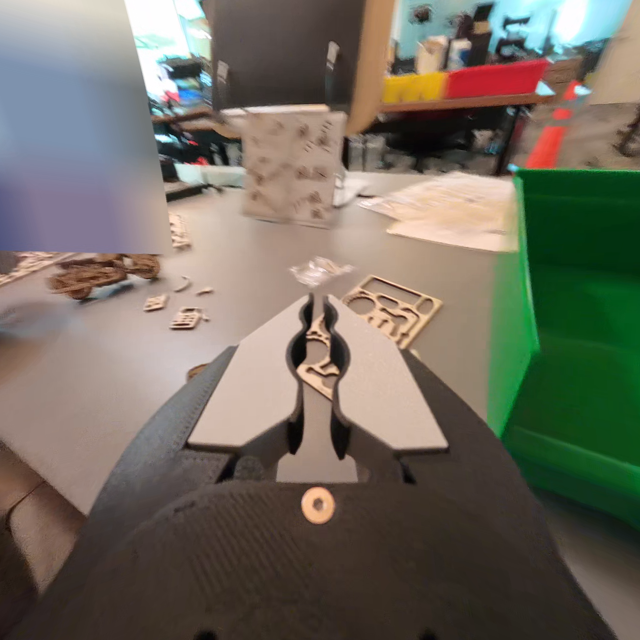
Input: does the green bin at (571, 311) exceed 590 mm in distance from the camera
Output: no
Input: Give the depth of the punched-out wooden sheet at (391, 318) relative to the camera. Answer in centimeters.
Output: Looks like 27.6 cm.
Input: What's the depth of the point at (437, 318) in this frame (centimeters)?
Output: Approximately 27.4 cm.
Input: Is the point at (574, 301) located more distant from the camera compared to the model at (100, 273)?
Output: no
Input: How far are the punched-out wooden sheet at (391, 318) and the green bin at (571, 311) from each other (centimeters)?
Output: About 17.2 cm apart.
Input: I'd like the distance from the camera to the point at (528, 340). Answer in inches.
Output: Somewhere near 4.5 in.
